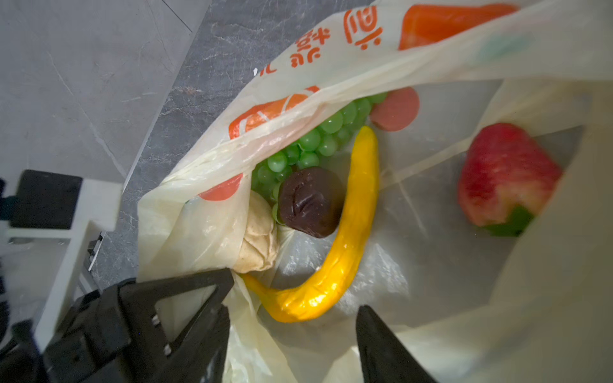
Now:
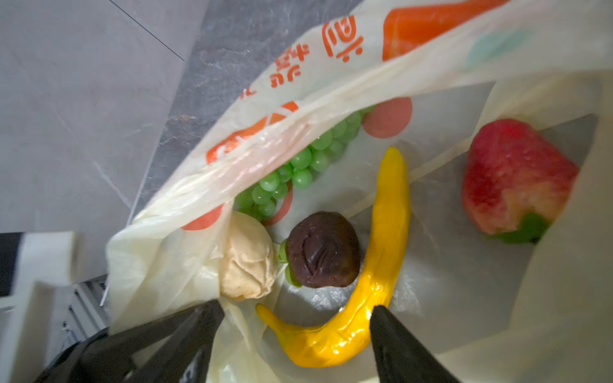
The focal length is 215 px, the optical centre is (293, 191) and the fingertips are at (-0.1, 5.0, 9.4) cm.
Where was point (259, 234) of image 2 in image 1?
[264, 210]
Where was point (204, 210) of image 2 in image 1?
[226, 177]
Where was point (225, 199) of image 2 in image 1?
[245, 168]
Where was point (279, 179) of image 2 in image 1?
[286, 161]
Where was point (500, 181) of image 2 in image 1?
[495, 177]
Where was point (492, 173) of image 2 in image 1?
[488, 170]
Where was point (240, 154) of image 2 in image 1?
[261, 128]
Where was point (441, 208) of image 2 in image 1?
[436, 202]
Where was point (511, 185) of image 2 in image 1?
[505, 182]
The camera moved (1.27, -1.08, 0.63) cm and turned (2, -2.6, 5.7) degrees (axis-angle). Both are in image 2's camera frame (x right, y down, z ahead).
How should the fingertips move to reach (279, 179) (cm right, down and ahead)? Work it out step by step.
Match in image 1: (286, 161)
Lens distortion: small
With the camera's turn undone = (286, 161) rotated by (-2, 2.6, -5.7) degrees = (293, 169)
Disparity in x = 293 - 279 = 14 px
Pixels from centre = 293 - 293 = 0 px
Depth = (focal length · move right - pixels from centre · move ahead) / disparity = (215 · 1.27 - 0 · 0.63) / 14 = (273.05 - 0) / 14 = 273.05 / 14 = 19.5 cm
Right of the camera = (x - centre x) · depth / focal length = (279 - 293) · 19.5 / 215 = -1.3 cm
Down from the camera = (y - centre y) · depth / focal length = (179 - 191) · 19.5 / 215 = -1.1 cm
From the fingertips = (right, down, depth) - fingertips = (-1.3, -1.1, 19.5) - (-0.1, 5.0, 9.4) = (-1.2, -6.1, 10.1) cm
Is that point where the fingertips would close? no
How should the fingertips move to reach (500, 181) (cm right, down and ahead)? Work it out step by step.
Match in image 1: (495, 177)
Lens distortion: small
With the camera's turn undone = (495, 177) rotated by (-2, 2.6, -5.7) degrees = (511, 163)
Disparity in y = 163 - 181 = -18 px
Pixels from centre = 163 - 191 = -28 px
Depth = (focal length · move down - pixels from centre · move ahead) / disparity = (215 · (-1.08) - (-28) · 0.63) / (-18) = (-232.2 - (-17.64)) / (-18) = -214.56 / (-18) = 11.9 cm
Right of the camera = (x - centre x) · depth / focal length = (500 - 293) · 11.9 / 215 = 11.5 cm
Down from the camera = (y - centre y) · depth / focal length = (181 - 191) · 11.9 / 215 = -0.6 cm
From the fingertips = (right, down, depth) - fingertips = (11.5, -0.6, 11.9) - (-0.1, 5.0, 9.4) = (11.6, -5.6, 2.5) cm
Is that point where the fingertips would close? no
